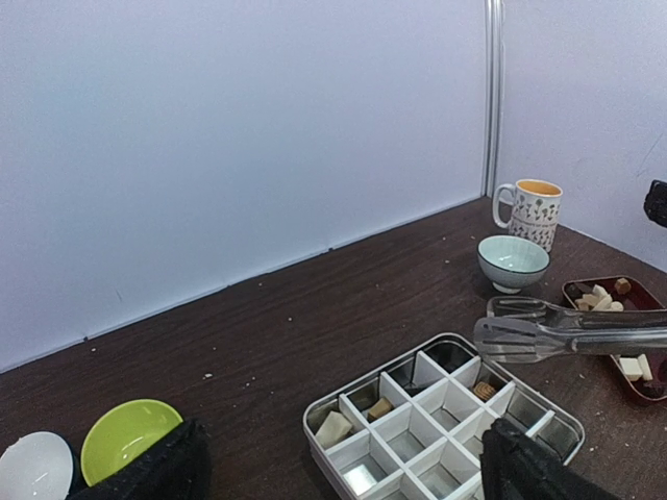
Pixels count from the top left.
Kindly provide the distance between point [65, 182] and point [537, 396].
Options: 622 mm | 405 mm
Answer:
622 mm
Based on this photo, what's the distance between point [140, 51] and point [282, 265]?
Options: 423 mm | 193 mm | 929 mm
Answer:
423 mm
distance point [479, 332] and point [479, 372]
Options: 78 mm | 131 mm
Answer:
78 mm
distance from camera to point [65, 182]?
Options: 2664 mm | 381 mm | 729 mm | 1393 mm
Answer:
381 mm
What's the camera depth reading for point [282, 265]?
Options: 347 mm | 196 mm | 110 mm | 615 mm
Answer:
615 mm
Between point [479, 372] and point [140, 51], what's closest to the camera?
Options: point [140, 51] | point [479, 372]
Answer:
point [479, 372]
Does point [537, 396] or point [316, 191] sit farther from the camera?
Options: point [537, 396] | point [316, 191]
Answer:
point [316, 191]
